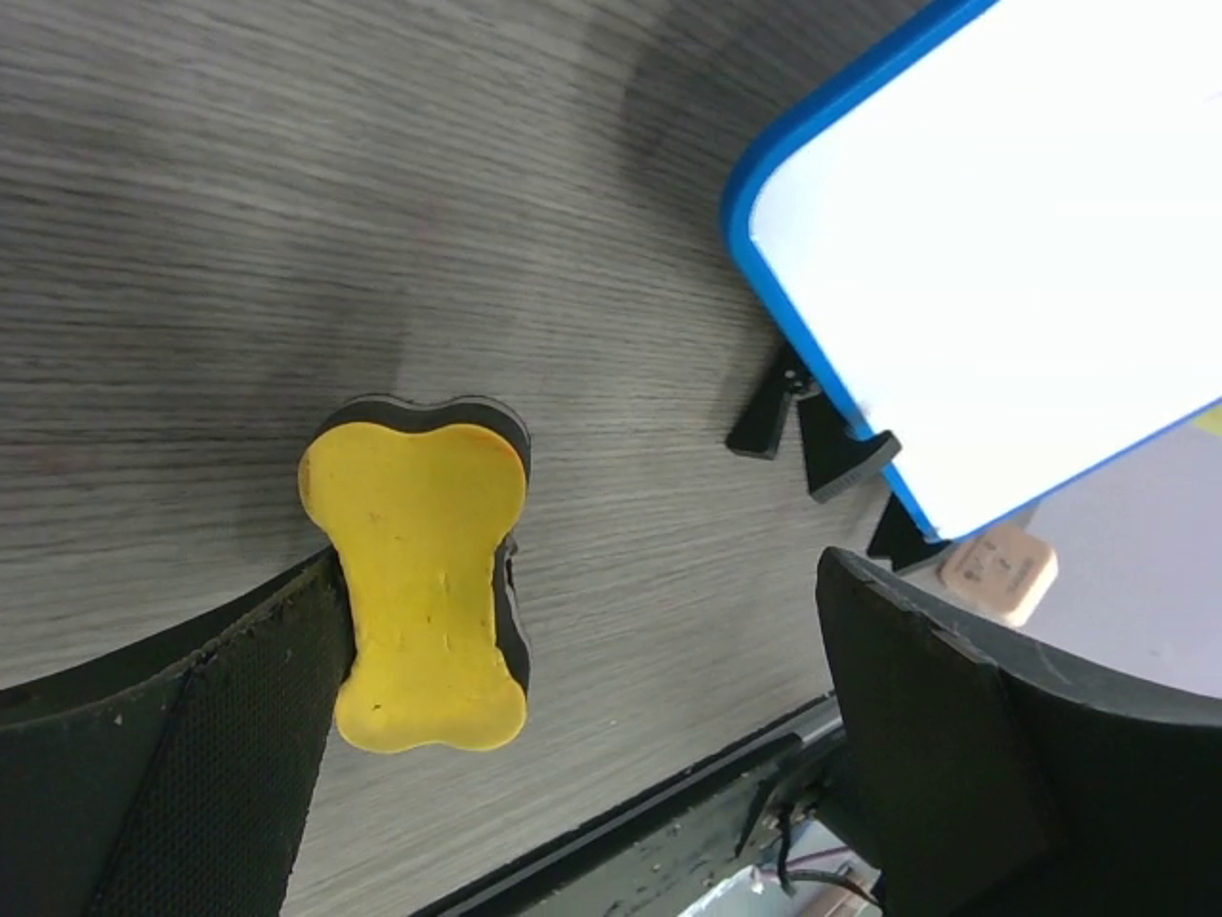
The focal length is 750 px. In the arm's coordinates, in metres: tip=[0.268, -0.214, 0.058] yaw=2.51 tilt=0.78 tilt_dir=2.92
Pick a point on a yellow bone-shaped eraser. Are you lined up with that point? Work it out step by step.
Yellow bone-shaped eraser: pixel (417, 583)
Where the gripper would land, going straight down: (466, 459)
Gap right in the image ≈ -0.034 m
Gap up in the image ≈ 0.007 m (measured in the arm's xy plane; from this camera angle, the point appears below the landing spot)
Image right, in the arm's axes = (cos(yaw), sin(yaw)) = (cos(2.51), sin(2.51)) = (-0.807, 0.590)
Image up, in the arm's axes = (-sin(yaw), cos(yaw)) = (-0.590, -0.807)
Move = gap right · image right + gap up · image up = -0.034 · (-0.807, 0.590) + 0.007 · (-0.590, -0.807) = (0.023, -0.026) m
Target = tip + move = (0.268, -0.214) + (0.023, -0.026) = (0.291, -0.240) m
Distance to move = √(0.023² + (-0.026)²) = 0.035 m
Lined up (within 0.02 m)? 0.035 ≥ 0.02, so no
